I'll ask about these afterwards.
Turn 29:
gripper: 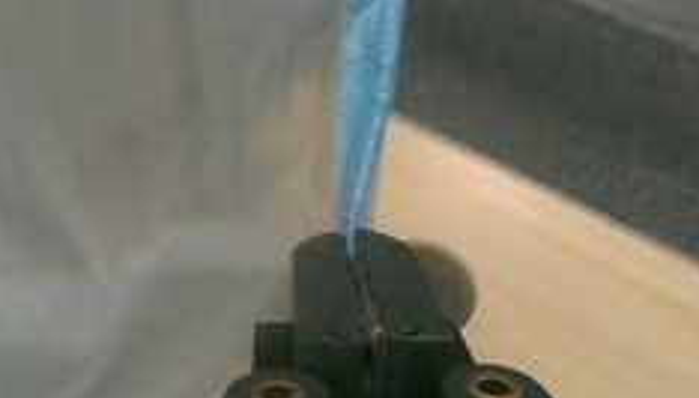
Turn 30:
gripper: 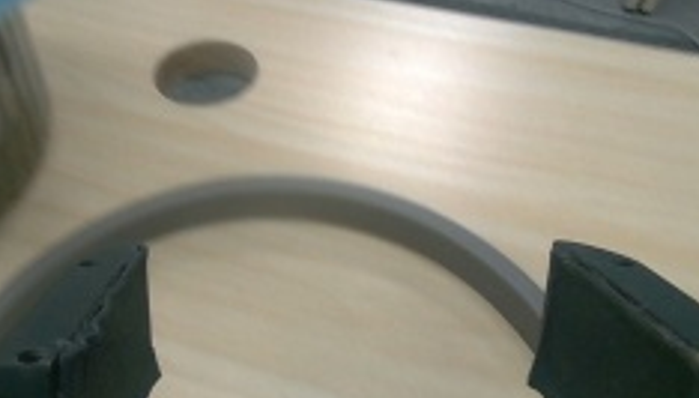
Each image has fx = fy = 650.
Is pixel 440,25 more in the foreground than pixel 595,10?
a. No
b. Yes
b
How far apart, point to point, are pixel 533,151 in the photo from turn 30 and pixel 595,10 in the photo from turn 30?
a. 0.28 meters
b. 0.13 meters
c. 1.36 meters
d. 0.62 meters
c
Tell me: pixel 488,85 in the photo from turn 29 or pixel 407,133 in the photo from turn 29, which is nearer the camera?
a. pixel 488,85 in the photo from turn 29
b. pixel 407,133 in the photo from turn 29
b
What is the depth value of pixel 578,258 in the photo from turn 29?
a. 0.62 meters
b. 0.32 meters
b
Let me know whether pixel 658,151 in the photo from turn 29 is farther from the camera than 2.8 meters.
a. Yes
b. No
b
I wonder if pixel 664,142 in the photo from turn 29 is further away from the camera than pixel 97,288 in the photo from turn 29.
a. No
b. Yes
b
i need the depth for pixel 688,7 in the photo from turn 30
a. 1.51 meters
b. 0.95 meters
a
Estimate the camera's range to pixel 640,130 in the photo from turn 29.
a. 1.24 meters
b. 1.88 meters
a
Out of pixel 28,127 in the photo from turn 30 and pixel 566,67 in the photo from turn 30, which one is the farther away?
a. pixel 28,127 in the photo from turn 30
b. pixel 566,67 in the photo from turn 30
b
